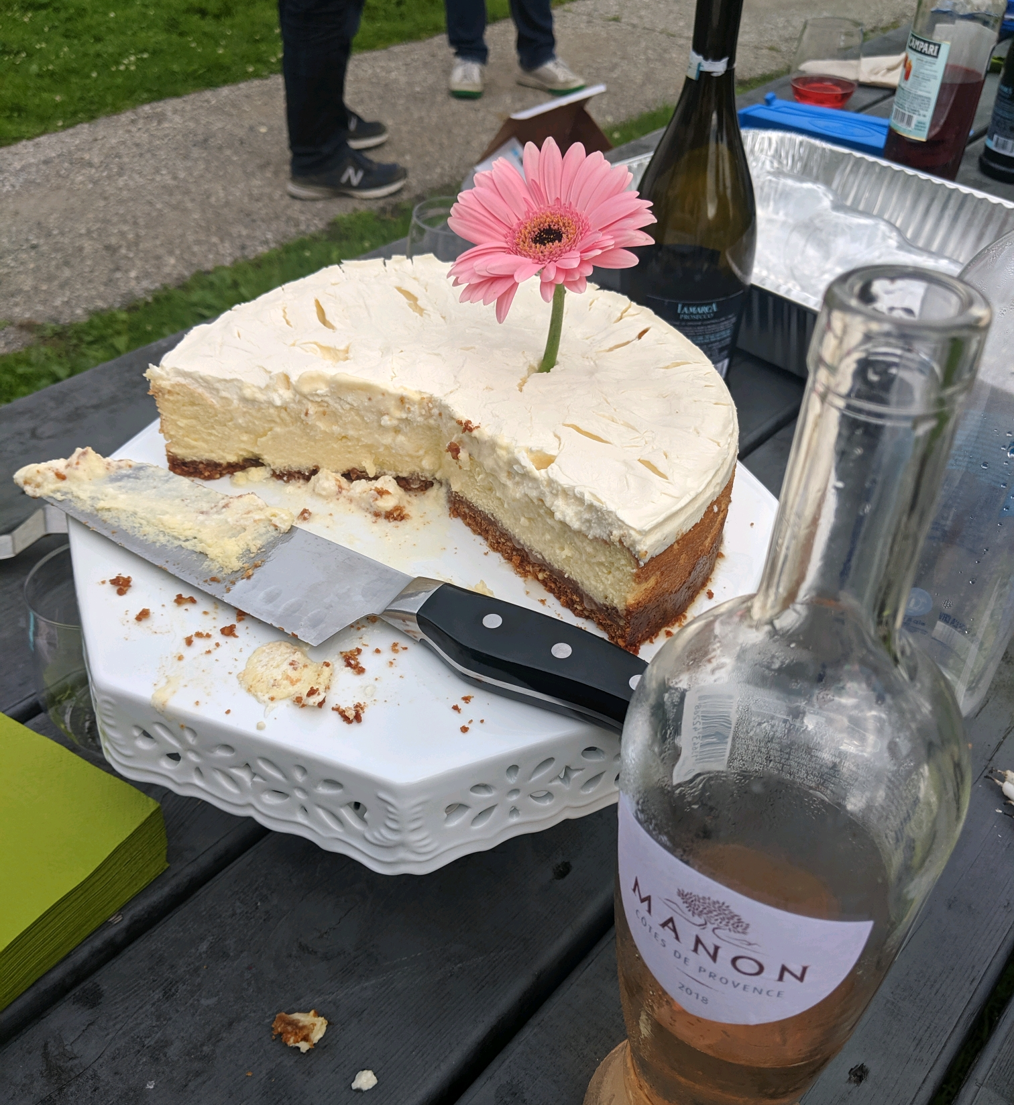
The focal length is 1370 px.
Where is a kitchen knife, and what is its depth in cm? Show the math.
Location: (414, 609)
Edge pixels: (47, 498), (635, 684)
Size in the image = sqrt((635 - 47)^2 + (684 - 498)^2) = 617 px
Physical size: about 24.2 cm
Distance from the camera = focal length * physical size / size in the image = 1370 * 24.2 / 617 = 53.7 cm
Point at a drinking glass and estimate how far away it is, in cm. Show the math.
Location: (60, 649)
Edge pixels: (44, 556), (80, 746)
Size in the image = sqrt((80 - 44)^2 + (746 - 556)^2) = 193 px
Physical size: about 8.1 cm
Distance from the camera = focal length * physical size / size in the image = 1370 * 8.1 / 193 = 57.5 cm
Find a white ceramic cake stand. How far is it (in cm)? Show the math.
Location: (406, 700)
Edge pixels: (92, 688), (754, 589)
Size in the image = sqrt((754 - 92)^2 + (688 - 589)^2) = 669 px
Physical size: about 25.5 cm
Distance from the camera = focal length * physical size / size in the image = 1370 * 25.5 / 669 = 52.2 cm
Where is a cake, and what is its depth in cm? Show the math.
Location: (479, 425)
Edge pixels: (182, 341), (725, 495)
Size in the image = sqrt((725 - 182)^2 + (495 - 341)^2) = 564 px
Physical size: about 26.1 cm
Distance from the camera = focal length * physical size / size in the image = 1370 * 26.1 / 564 = 63.4 cm
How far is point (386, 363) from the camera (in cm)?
63.8
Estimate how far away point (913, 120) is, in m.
0.906
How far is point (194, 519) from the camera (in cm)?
58.8
